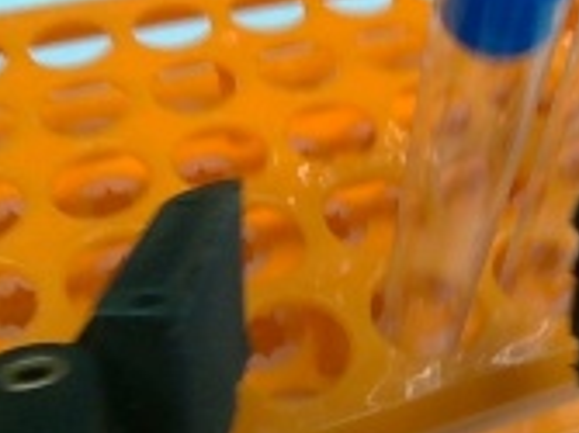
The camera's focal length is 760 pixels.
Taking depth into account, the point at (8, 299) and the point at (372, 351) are 2.5 in apart.
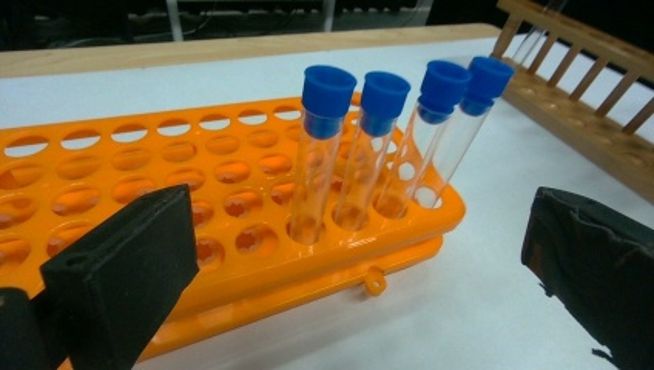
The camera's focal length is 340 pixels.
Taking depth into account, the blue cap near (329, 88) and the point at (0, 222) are 5.8 in apart.
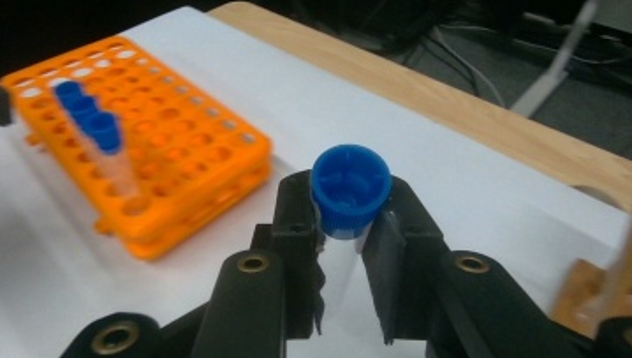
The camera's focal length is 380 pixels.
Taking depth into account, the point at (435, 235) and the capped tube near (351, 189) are 1.0 in apart.
